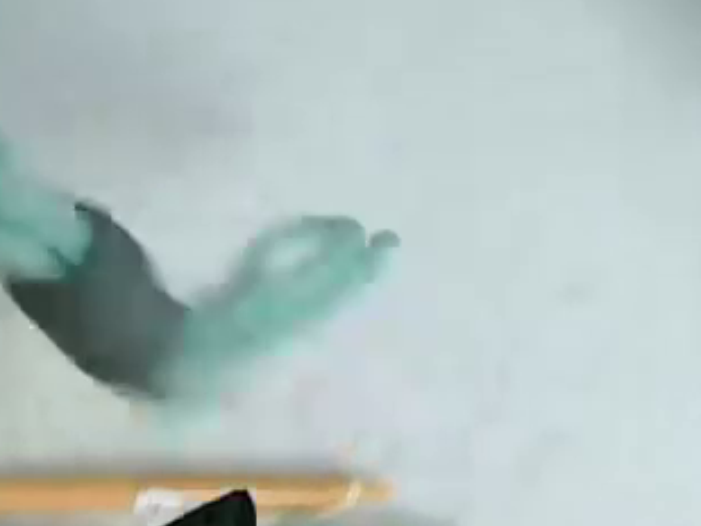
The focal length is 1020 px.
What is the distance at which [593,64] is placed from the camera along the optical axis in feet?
1.241

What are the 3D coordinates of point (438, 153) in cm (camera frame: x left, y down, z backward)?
(-3.0, -3.7, -35.3)

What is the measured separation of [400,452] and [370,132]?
107mm

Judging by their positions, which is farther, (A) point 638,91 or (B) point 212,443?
(A) point 638,91

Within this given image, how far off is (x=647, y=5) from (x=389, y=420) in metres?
0.186

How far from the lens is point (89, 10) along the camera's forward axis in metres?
0.334

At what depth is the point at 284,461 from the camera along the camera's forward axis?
0.312m

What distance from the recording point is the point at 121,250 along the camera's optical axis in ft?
1.035

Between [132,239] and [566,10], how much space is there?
7.03 inches

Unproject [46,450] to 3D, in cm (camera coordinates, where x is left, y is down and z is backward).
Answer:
(8.9, 5.5, -29.5)

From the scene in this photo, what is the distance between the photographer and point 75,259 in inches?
12.26

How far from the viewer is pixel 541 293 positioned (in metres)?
0.350

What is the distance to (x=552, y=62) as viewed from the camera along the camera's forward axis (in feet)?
1.227

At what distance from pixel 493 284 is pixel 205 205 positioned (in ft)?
0.327

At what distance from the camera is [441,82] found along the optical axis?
14.19 inches

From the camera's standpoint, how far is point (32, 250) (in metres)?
0.308

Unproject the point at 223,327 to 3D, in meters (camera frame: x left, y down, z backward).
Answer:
(0.040, 0.020, -0.318)

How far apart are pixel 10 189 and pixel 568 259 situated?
185 millimetres

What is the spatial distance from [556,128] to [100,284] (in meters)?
0.168
